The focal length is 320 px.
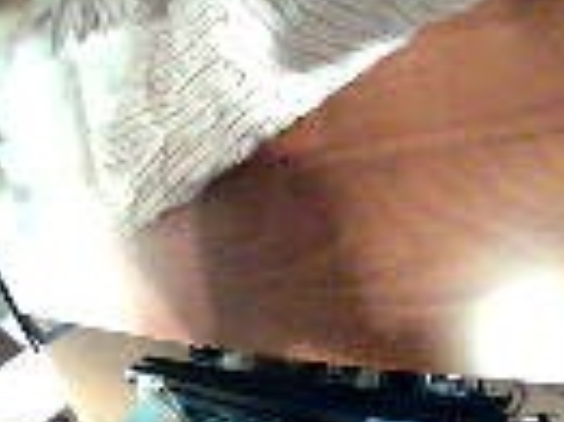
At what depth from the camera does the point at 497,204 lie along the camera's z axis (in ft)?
0.375

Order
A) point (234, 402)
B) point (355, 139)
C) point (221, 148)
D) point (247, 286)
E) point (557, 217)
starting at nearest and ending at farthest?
point (557, 217), point (355, 139), point (221, 148), point (247, 286), point (234, 402)

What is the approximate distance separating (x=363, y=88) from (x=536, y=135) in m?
0.070

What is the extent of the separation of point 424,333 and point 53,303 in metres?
0.578

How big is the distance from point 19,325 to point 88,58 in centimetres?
121.0

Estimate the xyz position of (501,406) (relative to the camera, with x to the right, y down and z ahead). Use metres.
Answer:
(0.193, 0.161, 0.208)

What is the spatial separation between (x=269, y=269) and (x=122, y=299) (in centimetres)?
20.7

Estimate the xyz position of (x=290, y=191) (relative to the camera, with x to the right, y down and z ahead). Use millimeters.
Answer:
(4, -10, 167)

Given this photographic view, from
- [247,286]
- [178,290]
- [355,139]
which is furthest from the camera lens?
[178,290]

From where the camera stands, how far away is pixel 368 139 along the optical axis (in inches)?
5.42

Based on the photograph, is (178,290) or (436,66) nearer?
(436,66)

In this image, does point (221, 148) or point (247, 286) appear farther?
point (247, 286)

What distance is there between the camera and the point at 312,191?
0.160m

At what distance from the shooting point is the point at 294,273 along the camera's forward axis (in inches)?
7.10

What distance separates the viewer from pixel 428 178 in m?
0.128

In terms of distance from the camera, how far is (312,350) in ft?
0.626

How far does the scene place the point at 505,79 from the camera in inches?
4.01

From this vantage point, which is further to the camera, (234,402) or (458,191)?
(234,402)

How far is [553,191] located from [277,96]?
119 millimetres

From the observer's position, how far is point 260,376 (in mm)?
381

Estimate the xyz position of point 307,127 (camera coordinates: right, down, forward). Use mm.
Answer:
(11, -39, 152)

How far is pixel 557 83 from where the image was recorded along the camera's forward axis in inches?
3.59

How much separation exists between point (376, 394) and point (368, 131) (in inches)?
10.46
